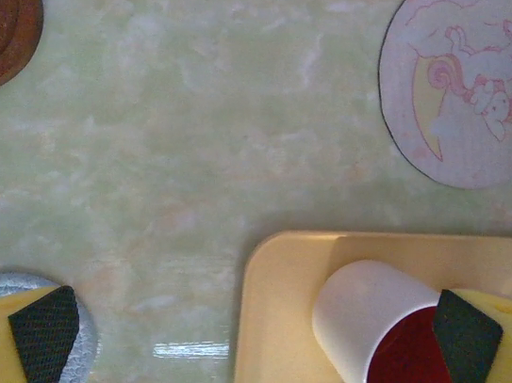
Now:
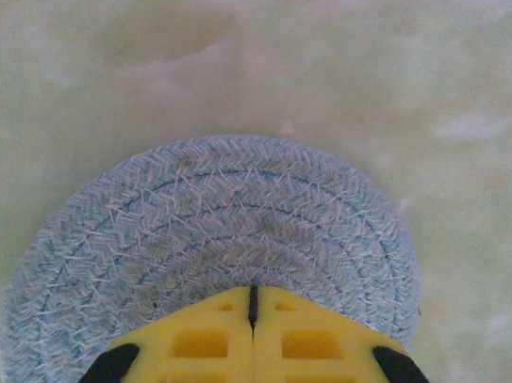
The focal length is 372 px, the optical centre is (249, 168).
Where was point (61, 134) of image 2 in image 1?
[199, 3]
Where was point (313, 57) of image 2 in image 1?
out of view
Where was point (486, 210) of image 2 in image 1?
[354, 41]
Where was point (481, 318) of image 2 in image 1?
[363, 93]
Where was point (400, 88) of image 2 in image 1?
out of view
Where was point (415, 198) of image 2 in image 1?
[323, 33]
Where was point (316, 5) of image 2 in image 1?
out of view
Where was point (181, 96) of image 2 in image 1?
out of view
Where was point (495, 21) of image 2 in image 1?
out of view
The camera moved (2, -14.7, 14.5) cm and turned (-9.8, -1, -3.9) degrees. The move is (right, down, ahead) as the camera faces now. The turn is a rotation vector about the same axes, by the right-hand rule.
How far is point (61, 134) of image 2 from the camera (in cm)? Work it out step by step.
Same point in image 1: (199, 3)
Lens distortion: small
Corrected for the turn = (199, 3) rotated by (9.8, 1, 3.9) degrees = (216, -83)
Disparity in y = -83 - 134 = -217 px
Pixels from centre = -83 - 168 = -251 px
Depth = (focal length · move down - pixels from centre · move ahead) / disparity = (372 · (-14.7) - (-251) · 14.5) / (-217) = (-5468.4 - (-3639.5)) / (-217) = -1828.9 / (-217) = 8.4 cm
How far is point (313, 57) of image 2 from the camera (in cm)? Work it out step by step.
Same point in image 1: out of view, so can't triangulate
Depth ≈ 8.6 cm
